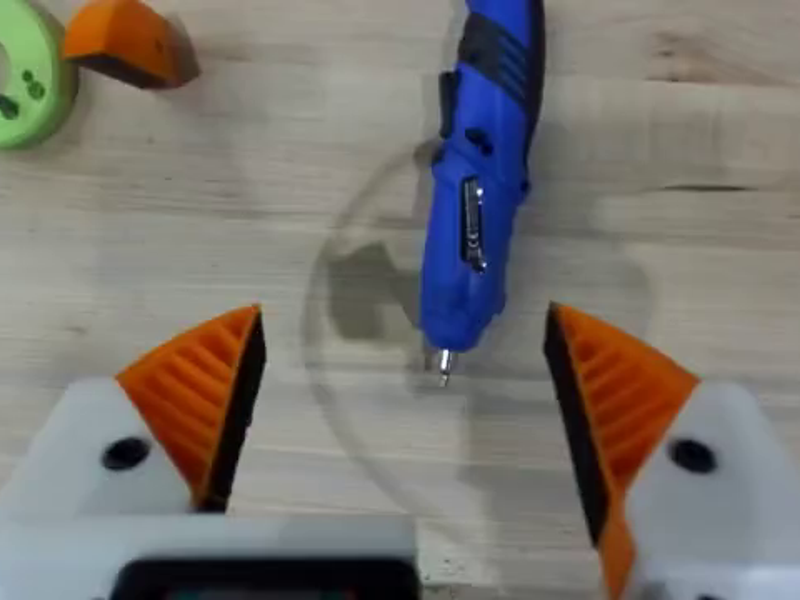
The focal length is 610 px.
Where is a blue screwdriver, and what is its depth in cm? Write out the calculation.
Location: (494, 84)
Endpoints: (436, 187), (527, 195)
Apparent span = √((527 − 436)² + (195 − 187)²) = 91 px
Real span ≈ 5.0 cm
Distance = focal length × real span ÷ apparent span = 610 × 5.0 ÷ 91 = 33.5 cm
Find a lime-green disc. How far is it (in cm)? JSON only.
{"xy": [9, 119], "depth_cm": 34.1}
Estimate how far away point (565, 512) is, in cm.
38.6
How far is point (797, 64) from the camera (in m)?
0.340
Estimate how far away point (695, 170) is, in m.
0.351
